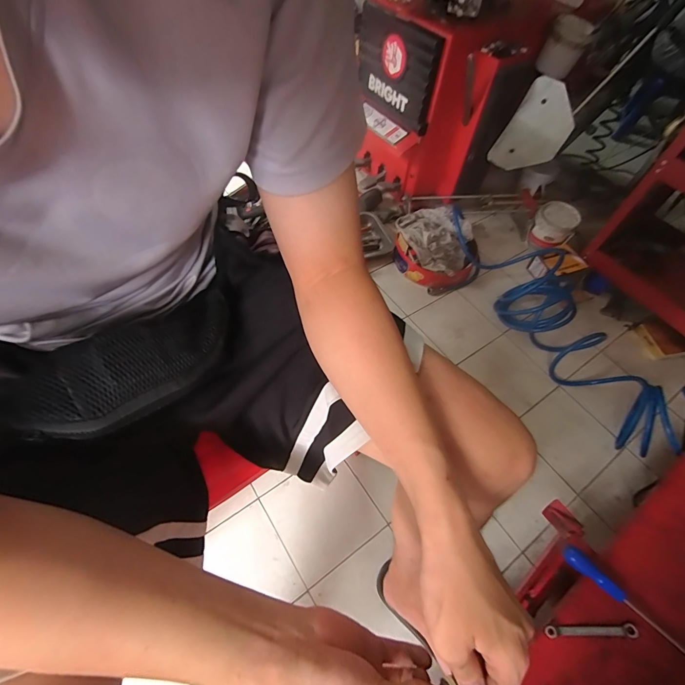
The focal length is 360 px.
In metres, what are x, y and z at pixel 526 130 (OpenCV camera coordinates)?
(0.515, -0.593, 1.010)

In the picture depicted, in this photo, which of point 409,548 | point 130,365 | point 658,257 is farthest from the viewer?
point 658,257

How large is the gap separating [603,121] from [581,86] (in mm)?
141

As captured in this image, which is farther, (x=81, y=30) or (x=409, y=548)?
(x=409, y=548)

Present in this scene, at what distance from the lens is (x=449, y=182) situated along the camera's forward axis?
1.207 metres

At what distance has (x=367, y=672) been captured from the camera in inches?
9.76

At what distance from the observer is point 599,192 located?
54.54 inches

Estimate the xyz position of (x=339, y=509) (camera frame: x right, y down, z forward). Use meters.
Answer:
(-0.006, 0.360, 0.778)

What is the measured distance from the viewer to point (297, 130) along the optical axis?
0.241 m

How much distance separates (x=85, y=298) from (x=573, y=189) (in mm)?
1701

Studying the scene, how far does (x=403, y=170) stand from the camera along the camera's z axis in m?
1.181

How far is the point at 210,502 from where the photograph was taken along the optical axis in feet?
1.371

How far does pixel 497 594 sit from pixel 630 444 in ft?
2.742

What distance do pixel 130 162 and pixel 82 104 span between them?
0.109 ft

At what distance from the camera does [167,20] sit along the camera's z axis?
0.167 m

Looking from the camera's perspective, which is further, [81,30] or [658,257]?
[658,257]

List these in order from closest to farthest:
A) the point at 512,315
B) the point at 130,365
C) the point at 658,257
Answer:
the point at 130,365 → the point at 512,315 → the point at 658,257

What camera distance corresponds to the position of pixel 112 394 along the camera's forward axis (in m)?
0.281

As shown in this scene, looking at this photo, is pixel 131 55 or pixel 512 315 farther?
pixel 512 315

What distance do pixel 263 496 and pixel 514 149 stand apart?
1132 mm

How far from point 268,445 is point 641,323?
1132mm

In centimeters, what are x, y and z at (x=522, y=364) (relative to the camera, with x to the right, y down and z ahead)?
(49.3, 6.1, 98.8)

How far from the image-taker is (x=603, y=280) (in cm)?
108.2
